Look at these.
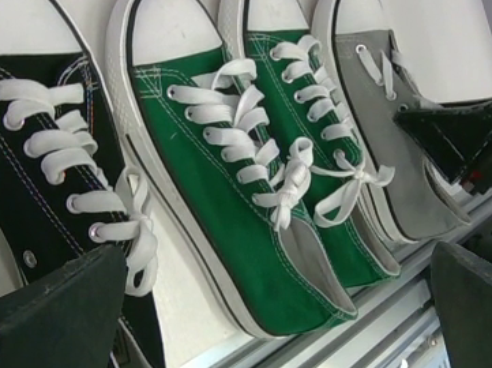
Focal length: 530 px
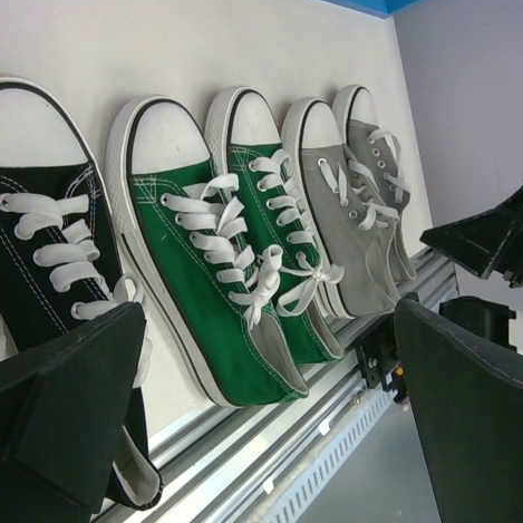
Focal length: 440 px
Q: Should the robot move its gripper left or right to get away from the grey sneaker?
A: left
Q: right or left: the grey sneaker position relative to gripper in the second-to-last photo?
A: right
